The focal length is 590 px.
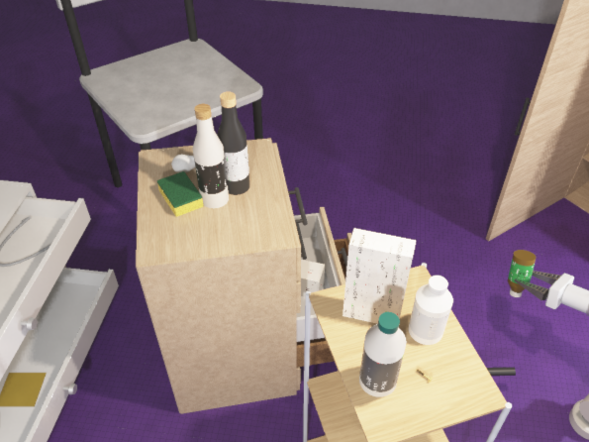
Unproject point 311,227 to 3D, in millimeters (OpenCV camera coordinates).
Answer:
(48, 18, 1658)

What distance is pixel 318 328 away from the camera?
4.642 ft

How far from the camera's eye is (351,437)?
3.901 ft

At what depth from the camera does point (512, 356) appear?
167.6 centimetres

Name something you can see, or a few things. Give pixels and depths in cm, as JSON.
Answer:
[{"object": "bottle", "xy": [521, 271], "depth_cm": 144.8}, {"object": "box", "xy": [376, 275], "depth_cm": 93.7}]

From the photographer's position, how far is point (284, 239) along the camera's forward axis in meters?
1.203

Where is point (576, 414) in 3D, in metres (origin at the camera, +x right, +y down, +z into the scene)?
(0.742, 0.509, 1.507)

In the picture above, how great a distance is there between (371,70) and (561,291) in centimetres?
169.1

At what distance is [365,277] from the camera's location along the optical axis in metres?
0.949

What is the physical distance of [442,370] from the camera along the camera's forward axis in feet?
3.138

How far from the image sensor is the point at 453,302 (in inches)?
71.50

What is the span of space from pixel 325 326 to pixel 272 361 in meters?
0.482

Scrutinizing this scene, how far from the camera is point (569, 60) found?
158.0 centimetres

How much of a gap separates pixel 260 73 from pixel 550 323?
1.703 m
